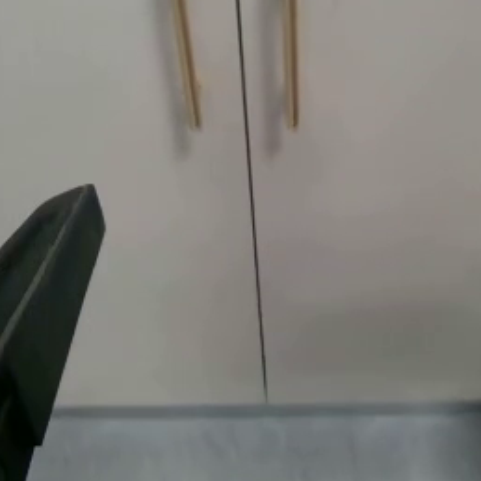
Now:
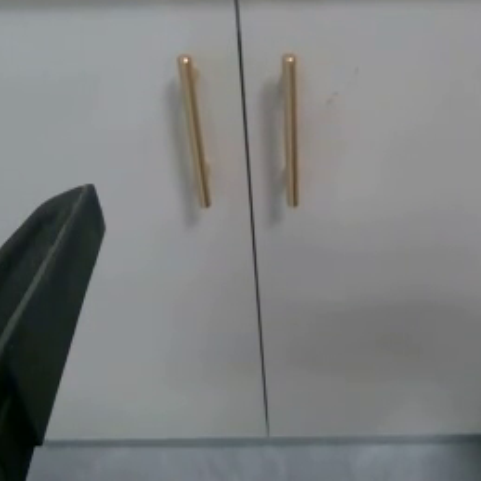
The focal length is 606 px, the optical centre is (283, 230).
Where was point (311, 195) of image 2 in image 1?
[312, 112]
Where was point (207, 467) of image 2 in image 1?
[202, 438]
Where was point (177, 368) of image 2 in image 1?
[168, 325]
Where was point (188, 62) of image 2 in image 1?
out of view
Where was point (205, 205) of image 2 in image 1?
[196, 126]
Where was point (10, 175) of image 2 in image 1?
out of view
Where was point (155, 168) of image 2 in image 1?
[141, 87]
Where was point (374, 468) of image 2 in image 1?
[379, 440]
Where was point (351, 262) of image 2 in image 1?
[356, 200]
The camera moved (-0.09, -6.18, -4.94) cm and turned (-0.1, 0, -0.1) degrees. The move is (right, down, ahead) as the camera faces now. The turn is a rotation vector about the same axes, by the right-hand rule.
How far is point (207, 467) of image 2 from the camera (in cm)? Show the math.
In image 1: (202, 438)
Lens distortion: small
Corrected for the turn = (202, 438) rotated by (0.1, 0, 0.1) degrees = (202, 437)
Disparity in y = 437 - 467 = -30 px
Pixels from centre = 437 - 230 = 207 px
Depth = (focal length · move down - pixels from centre · move ahead) / disparity = (606 · (-6.18) - 207 · (-4.94)) / (-30) = (-3745.08 - (-1022.58)) / (-30) = -2722.5 / (-30) = 90.8 cm
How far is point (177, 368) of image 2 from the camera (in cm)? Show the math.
In image 1: (168, 325)
Lens distortion: small
Corrected for the turn = (168, 325) rotated by (0.1, 0, 0.1) degrees = (168, 324)
Disparity in y = 324 - 368 = -44 px
Pixels from centre = 324 - 230 = 94 px
Depth = (focal length · move down - pixels from centre · move ahead) / disparity = (606 · (-6.18) - 94 · (-4.94)) / (-44) = (-3745.08 - (-464.36)) / (-44) = -3280.72 / (-44) = 74.6 cm
